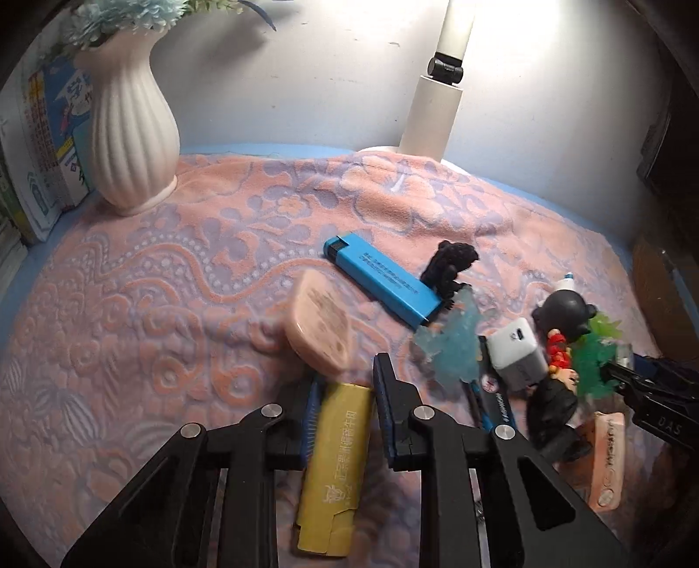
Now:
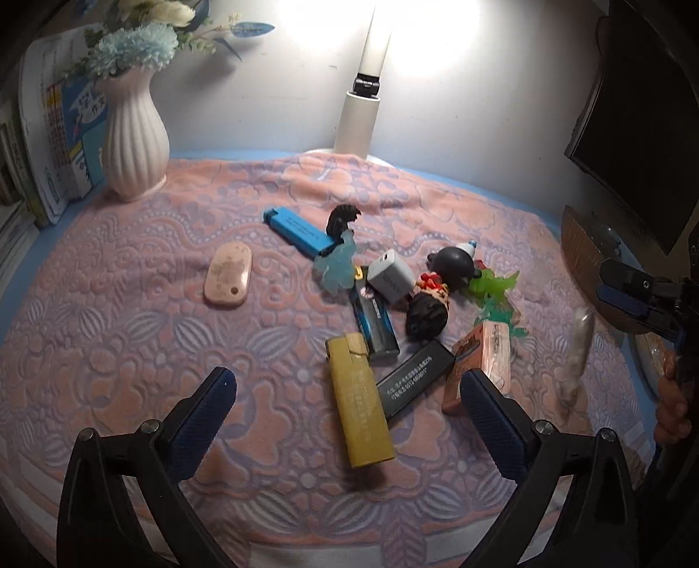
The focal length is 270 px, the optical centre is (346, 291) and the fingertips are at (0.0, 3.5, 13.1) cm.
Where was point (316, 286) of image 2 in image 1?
[418, 373]
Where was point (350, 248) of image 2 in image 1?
[475, 319]
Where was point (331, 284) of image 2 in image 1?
[447, 378]
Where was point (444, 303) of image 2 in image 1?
[577, 394]
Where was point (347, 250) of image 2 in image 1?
[473, 324]
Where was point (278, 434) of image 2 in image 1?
out of view
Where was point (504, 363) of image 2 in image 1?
[617, 471]
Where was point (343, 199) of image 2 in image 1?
[432, 222]
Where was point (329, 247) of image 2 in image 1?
[434, 310]
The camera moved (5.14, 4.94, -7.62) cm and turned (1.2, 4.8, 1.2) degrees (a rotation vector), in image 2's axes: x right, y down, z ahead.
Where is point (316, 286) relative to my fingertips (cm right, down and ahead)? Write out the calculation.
Match in image 1: (418, 373)
Lens distortion: small
Without the rotation = (418, 373) rotated by (-1.2, -4.8, -1.2) degrees = (396, 376)
Shift in y = 376 − 286 = 90 px
Pixels from centre = 376 − 291 = 85 px
Depth = (focal length × move down − pixels from centre × move ahead) ÷ shift = (270 × 4.94 − 85 × (-7.62)) ÷ 90 = (1333.8 − (-647.7)) ÷ 90 = 1981.5 ÷ 90 = 22.0 cm
Right of the camera = (x − centre x) × depth ÷ focal length = (316 − 346) × 22.0 ÷ 270 = -2.4 cm
Down from the camera = (y − centre y) × depth ÷ focal length = (286 − 291) × 22.0 ÷ 270 = -0.4 cm
Offset = (right, down, depth) − fingertips = (-2.4, -0.4, 22.0) − (0.0, 3.5, 13.1) = (-2.4, -3.9, 8.9) cm
Between the fingers? no
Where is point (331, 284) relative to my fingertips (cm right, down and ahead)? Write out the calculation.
Match in image 1: (447, 378)
Lens distortion: small
Without the rotation = (447, 378) rotated by (-1.2, -4.8, -1.2) degrees = (424, 380)
Shift in y = 380 − 284 = 96 px
Pixels from centre = 380 − 291 = 89 px
Depth = (focal length × move down − pixels from centre × move ahead) ÷ shift = (270 × 4.94 − 89 × (-7.62)) ÷ 96 = (1333.8 − (-678.18)) ÷ 96 = 2011.98 ÷ 96 = 21.0 cm
Right of the camera = (x − centre x) × depth ÷ focal length = (331 − 346) × 21.0 ÷ 270 = -1.2 cm
Down from the camera = (y − centre y) × depth ÷ focal length = (284 − 291) × 21.0 ÷ 270 = -0.5 cm
Offset = (right, down, depth) − fingertips = (-1.2, -0.5, 21.0) − (0.0, 3.5, 13.1) = (-1.2, -4.0, 7.9) cm
Between the fingers? no
